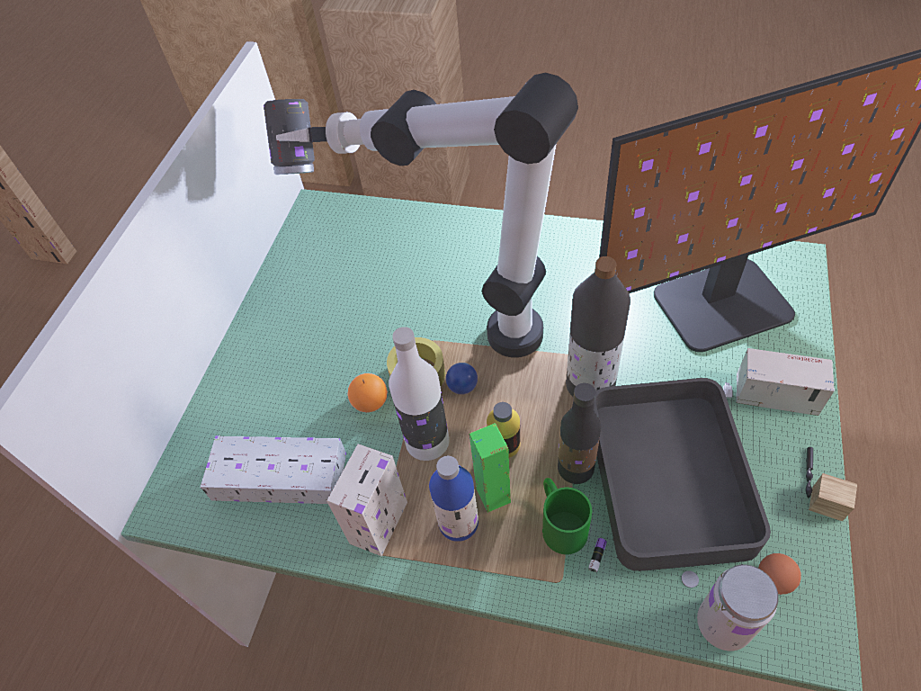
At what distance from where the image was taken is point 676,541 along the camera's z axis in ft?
3.611

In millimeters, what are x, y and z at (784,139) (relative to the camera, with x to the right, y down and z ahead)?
(477, -302, 1057)

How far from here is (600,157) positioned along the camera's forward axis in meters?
2.673

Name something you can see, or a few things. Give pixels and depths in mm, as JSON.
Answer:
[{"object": "mug", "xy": [565, 516], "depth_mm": 1134}]

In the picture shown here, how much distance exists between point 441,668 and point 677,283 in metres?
1.019

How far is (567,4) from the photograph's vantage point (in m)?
3.320

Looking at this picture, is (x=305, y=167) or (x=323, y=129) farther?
(x=305, y=167)

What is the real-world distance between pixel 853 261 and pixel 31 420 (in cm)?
228.7

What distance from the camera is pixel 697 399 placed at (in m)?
1.246

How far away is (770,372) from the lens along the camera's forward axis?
3.869 ft

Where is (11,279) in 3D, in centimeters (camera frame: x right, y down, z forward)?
(-157.9, -23.2, 252.7)

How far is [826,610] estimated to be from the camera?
102.8 cm

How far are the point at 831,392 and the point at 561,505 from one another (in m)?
0.473

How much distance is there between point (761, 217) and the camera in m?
1.185

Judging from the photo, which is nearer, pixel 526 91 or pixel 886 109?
pixel 526 91

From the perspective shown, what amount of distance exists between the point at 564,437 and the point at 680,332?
388mm

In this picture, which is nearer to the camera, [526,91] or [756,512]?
[526,91]

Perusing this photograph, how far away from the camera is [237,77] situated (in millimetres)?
1331
